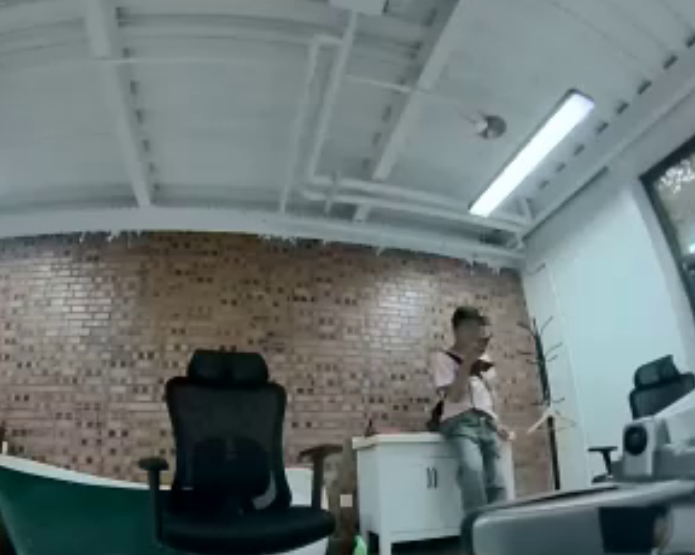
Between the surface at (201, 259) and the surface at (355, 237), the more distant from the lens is the surface at (355, 237).
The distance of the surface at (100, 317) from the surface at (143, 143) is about 1.33 metres.
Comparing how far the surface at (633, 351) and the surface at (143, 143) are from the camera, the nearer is the surface at (633, 351).
